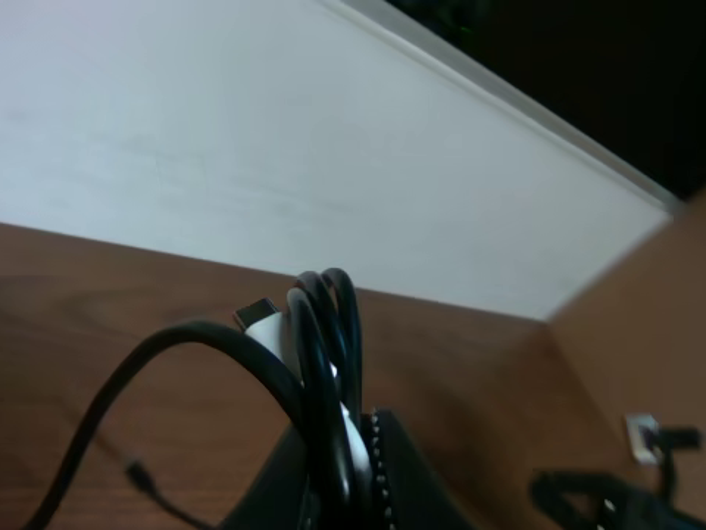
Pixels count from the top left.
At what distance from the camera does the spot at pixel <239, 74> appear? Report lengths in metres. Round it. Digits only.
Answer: 0.47
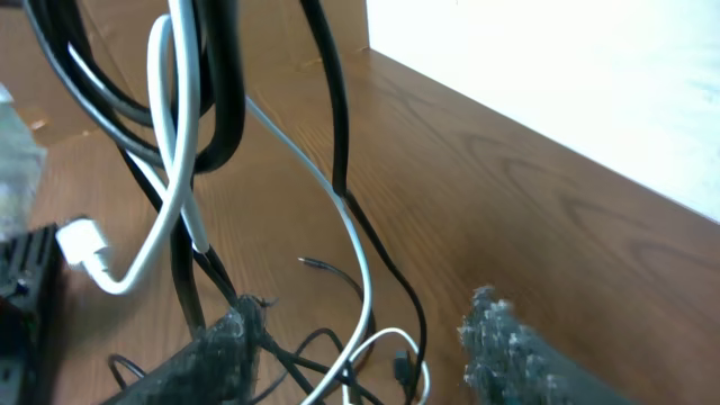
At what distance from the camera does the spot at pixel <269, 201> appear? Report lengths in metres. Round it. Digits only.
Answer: 0.55
